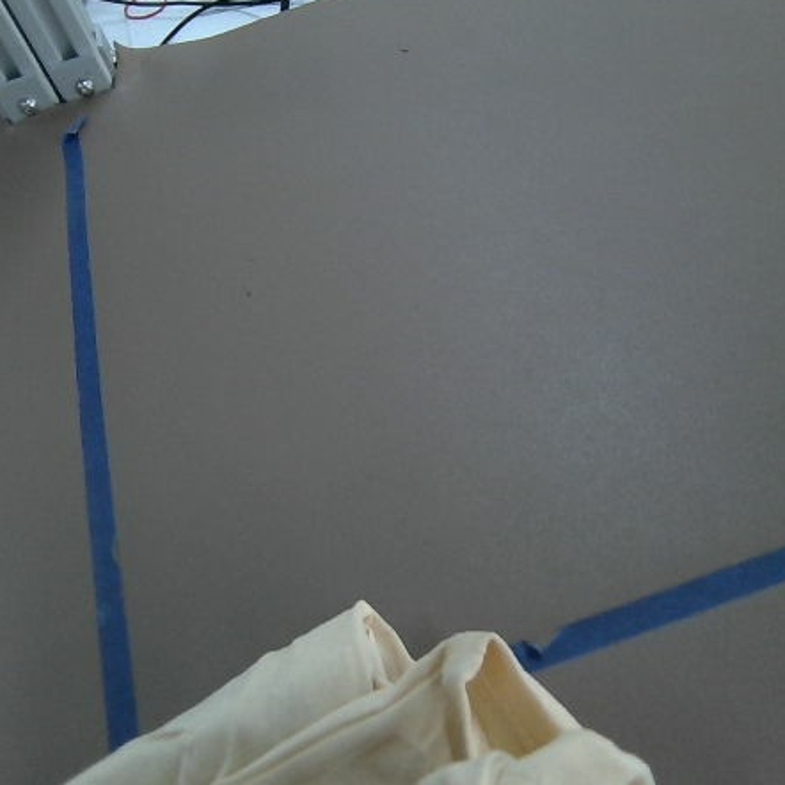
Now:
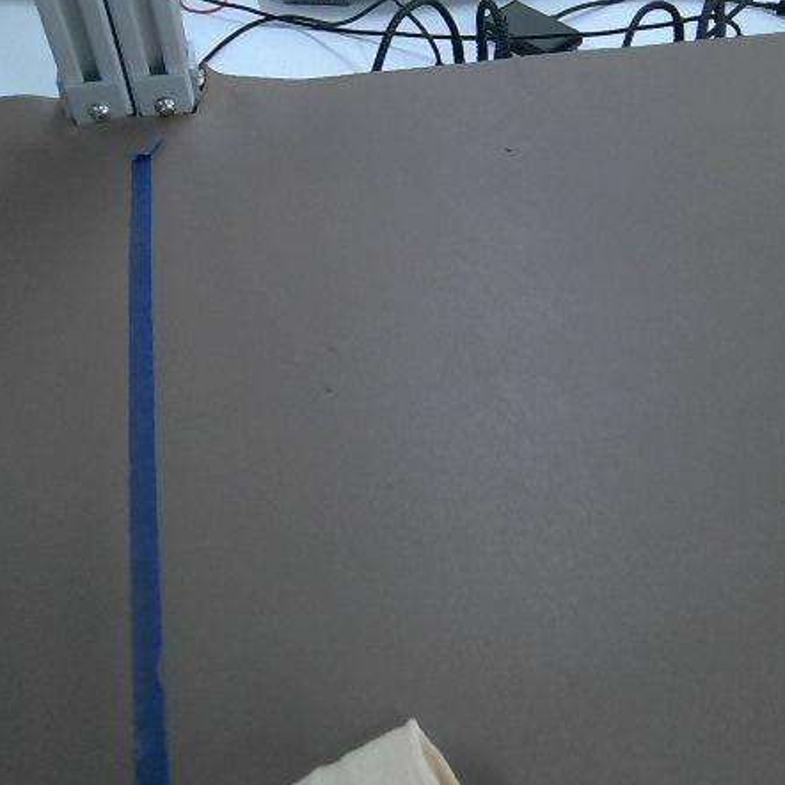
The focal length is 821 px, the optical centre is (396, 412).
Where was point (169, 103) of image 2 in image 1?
[88, 84]
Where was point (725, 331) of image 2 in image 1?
[620, 160]
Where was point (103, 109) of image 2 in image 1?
[31, 102]
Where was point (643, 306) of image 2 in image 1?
[539, 156]
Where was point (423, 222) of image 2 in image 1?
[327, 132]
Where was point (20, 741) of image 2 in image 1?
[1, 629]
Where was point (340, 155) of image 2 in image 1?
[247, 92]
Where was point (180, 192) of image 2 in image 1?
[107, 158]
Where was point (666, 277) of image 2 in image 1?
[561, 126]
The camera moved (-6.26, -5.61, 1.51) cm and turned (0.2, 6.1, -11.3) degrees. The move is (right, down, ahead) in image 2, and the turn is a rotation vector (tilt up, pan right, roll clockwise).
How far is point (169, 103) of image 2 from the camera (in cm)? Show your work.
Match in image 1: (88, 84)
Lens distortion: small
Without the rotation = (88, 84) rotated by (-0.2, -6.1, 11.3) degrees = (60, 8)
Shift in x = 60 - 169 = -109 px
Pixels from centre = 60 - 396 = -336 px
Depth = (focal length * move right - pixels from centre * move ahead) / shift = (821 * (-6.26) - (-336) * 1.51) / (-109) = (-5139.46 - (-507.36)) / (-109) = -4632.1 / (-109) = 42.5 cm
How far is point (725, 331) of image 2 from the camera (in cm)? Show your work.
Match in image 1: (620, 160)
Lens distortion: small
Without the rotation = (620, 160) rotated by (-0.2, -6.1, 11.3) degrees = (572, 209)
Shift in x = 572 - 725 = -153 px
Pixels from centre = 572 - 396 = 176 px
Depth = (focal length * move right - pixels from centre * move ahead) / shift = (821 * (-6.26) - 176 * 1.51) / (-153) = (-5139.46 - 265.76) / (-153) = -5405.22 / (-153) = 35.3 cm
